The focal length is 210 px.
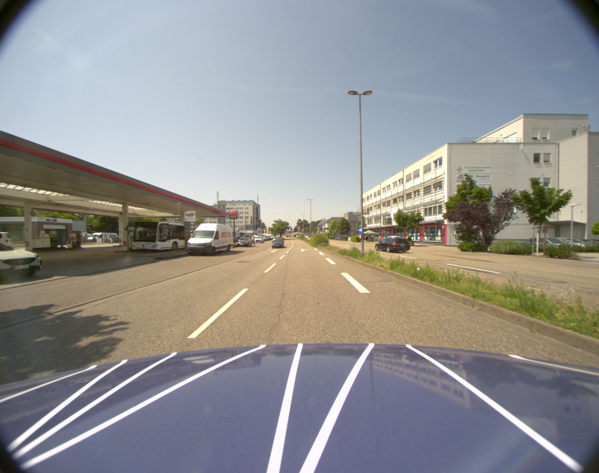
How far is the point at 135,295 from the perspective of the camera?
21.3 ft

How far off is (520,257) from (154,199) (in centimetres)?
2934

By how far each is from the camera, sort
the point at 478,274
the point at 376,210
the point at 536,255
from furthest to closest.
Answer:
the point at 376,210, the point at 536,255, the point at 478,274

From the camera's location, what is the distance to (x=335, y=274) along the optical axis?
8.88 m

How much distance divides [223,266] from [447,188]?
31082mm

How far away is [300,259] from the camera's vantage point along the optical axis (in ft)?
49.3

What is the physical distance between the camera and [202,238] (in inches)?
680

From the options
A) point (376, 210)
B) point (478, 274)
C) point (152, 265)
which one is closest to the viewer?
point (478, 274)

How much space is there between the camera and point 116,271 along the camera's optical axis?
33.5 feet

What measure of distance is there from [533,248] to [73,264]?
32262 millimetres

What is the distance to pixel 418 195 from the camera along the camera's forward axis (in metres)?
37.5

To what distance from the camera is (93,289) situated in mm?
6980

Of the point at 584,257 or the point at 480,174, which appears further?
the point at 480,174

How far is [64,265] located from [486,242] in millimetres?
29477

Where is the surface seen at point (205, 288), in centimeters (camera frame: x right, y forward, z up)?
(-326, 719, -168)

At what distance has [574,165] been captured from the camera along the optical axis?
89.7 ft

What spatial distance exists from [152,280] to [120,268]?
4484mm

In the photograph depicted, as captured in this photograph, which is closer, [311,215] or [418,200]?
[418,200]

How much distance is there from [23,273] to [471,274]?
17.6 m

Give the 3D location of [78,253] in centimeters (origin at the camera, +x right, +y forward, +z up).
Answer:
(-2097, 1984, -138)

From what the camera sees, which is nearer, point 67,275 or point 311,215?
point 67,275

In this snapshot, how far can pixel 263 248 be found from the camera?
29.8 meters

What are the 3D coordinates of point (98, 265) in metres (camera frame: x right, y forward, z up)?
(-11.62, 12.11, -1.50)
